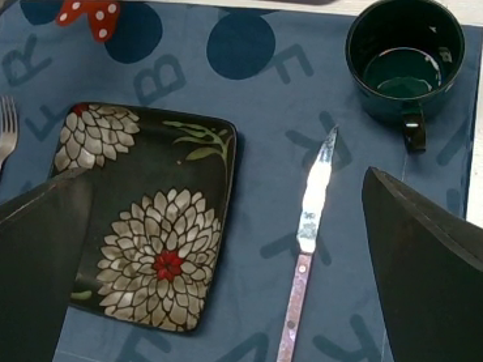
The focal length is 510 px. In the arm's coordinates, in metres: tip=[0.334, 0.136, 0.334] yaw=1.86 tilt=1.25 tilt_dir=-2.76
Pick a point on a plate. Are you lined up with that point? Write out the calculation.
Plate: at (162, 175)
Spot straight below the gripper: (342, 266)
Gap right in the picture ≈ -0.167 m
Gap up in the picture ≈ 0.087 m
Picture right, in the arm's axes = (cos(yaw), sin(yaw)) = (cos(1.86), sin(1.86)) = (-0.285, 0.958)
Picture up, in the arm's axes = (-sin(yaw), cos(yaw)) = (-0.958, -0.285)
Move = gap right · picture right + gap up · picture up = -0.167 · (-0.285, 0.958) + 0.087 · (-0.958, -0.285) = (-0.036, -0.185) m
Target = tip + move = (0.334, 0.136) + (-0.036, -0.185) = (0.298, -0.049) m
Distance to move = √((-0.036)² + (-0.185)²) = 0.188 m
Lined up (within 0.02 m)? 0.188 ≥ 0.02, so no
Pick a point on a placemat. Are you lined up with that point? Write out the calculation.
Placemat: at (264, 71)
Spot straight below the gripper: (342, 266)
Gap right in the picture ≈ -0.066 m
Gap up in the picture ≈ 0.186 m
Picture right, in the arm's axes = (cos(yaw), sin(yaw)) = (cos(1.86), sin(1.86)) = (-0.285, 0.958)
Picture up, in the arm's axes = (-sin(yaw), cos(yaw)) = (-0.958, -0.285)
Move = gap right · picture right + gap up · picture up = -0.066 · (-0.285, 0.958) + 0.186 · (-0.958, -0.285) = (-0.159, -0.116) m
Target = tip + move = (0.334, 0.136) + (-0.159, -0.116) = (0.175, 0.020) m
Distance to move = √((-0.159)² + (-0.116)²) = 0.197 m
Lined up (within 0.02 m)? 0.197 ≥ 0.02, so no
